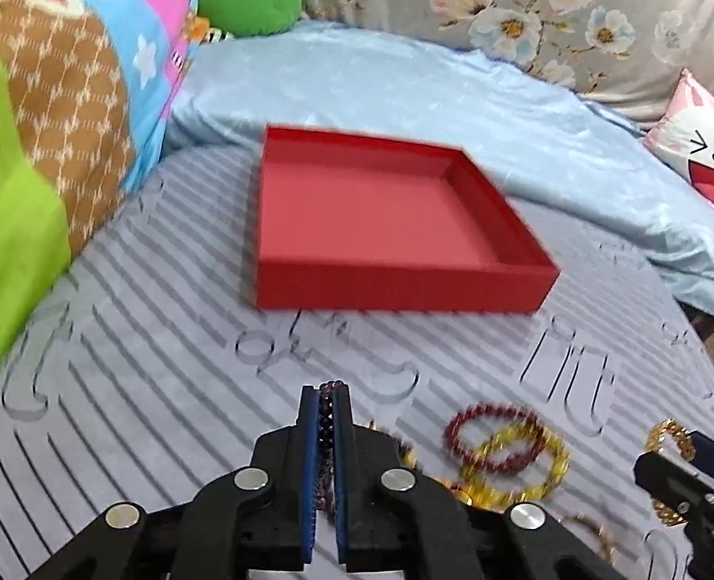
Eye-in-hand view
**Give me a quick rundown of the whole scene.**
An empty, shallow red box sits on a grey striped sheet, with pillows and a light blue cover behind it. In front, a black gripper holds a dark beaded strand, and several beaded bracelets lie on the sheet to its right. Part of another black gripper holding a gold-coloured bracelet shows at the right edge.

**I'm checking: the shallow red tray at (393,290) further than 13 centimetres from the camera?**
Yes.

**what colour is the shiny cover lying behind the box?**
Light blue

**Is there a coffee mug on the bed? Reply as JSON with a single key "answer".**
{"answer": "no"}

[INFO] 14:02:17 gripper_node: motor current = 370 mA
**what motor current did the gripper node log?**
The gripper node logged a motor current of 370 mA.

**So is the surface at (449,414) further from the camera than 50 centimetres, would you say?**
No.

